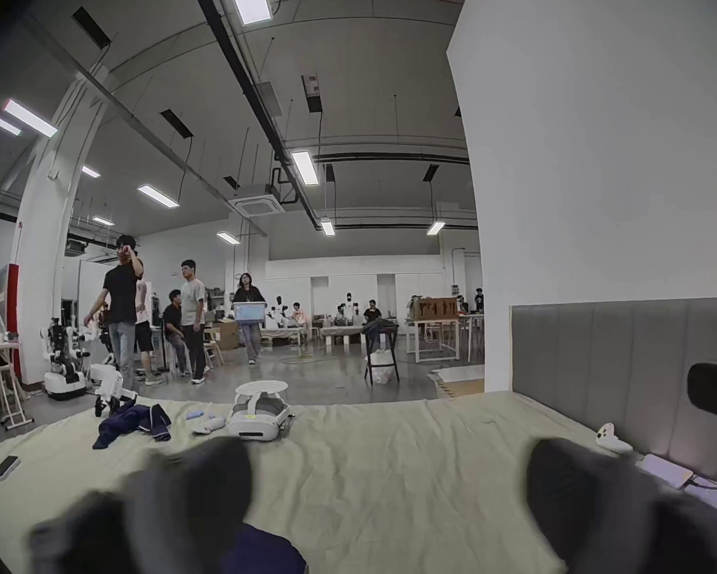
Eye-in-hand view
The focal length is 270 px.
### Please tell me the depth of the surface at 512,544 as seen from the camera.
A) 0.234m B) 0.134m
A

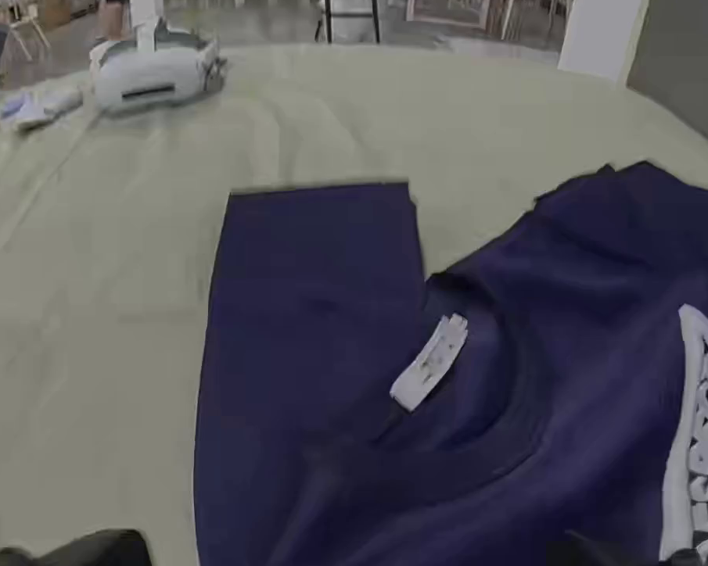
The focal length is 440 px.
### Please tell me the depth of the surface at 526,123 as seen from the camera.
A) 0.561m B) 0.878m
A

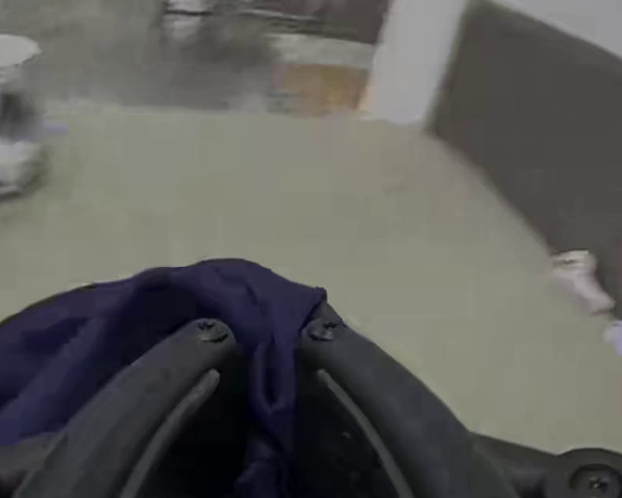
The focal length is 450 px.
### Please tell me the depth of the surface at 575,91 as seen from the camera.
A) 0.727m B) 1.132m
A

